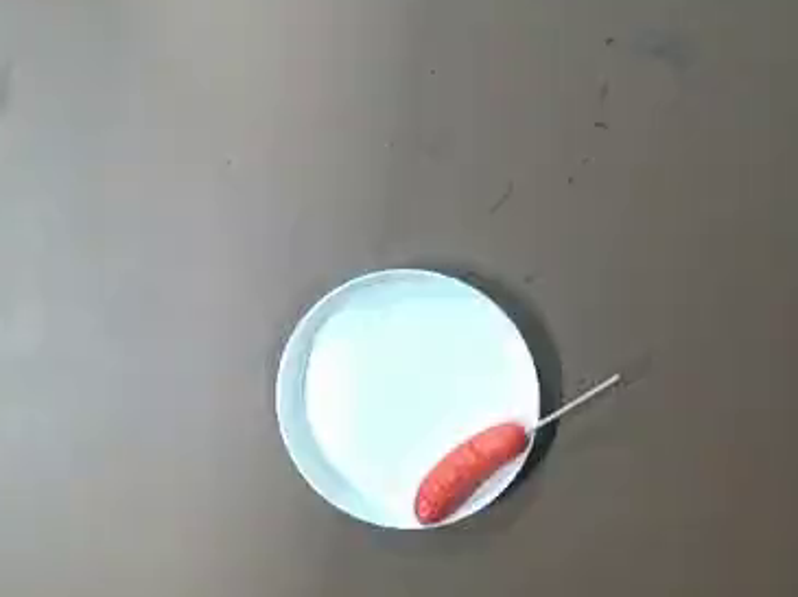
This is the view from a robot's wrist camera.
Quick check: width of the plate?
18.0 centimeters wide.
